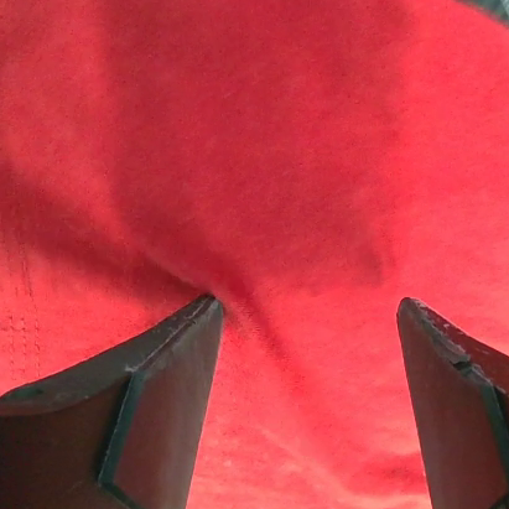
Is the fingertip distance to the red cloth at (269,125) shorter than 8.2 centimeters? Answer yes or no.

Yes.

